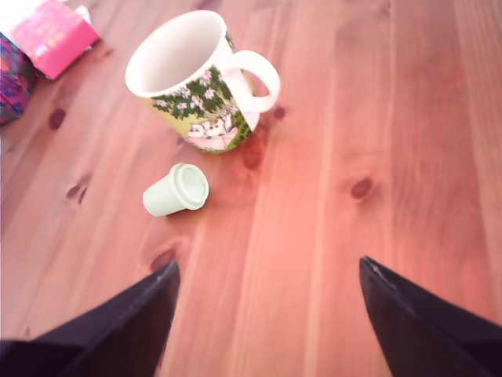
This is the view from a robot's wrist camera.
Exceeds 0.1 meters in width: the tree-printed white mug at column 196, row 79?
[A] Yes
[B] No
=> B
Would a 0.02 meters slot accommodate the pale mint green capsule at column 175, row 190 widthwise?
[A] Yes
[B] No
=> B
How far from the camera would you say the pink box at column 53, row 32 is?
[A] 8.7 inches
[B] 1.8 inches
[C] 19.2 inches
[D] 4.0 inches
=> C
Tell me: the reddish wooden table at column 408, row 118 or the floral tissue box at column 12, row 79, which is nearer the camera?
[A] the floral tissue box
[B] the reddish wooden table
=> B
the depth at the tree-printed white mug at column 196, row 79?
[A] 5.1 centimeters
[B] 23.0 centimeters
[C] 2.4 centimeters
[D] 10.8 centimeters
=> B
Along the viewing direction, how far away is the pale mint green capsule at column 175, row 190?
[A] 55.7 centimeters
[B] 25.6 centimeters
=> B
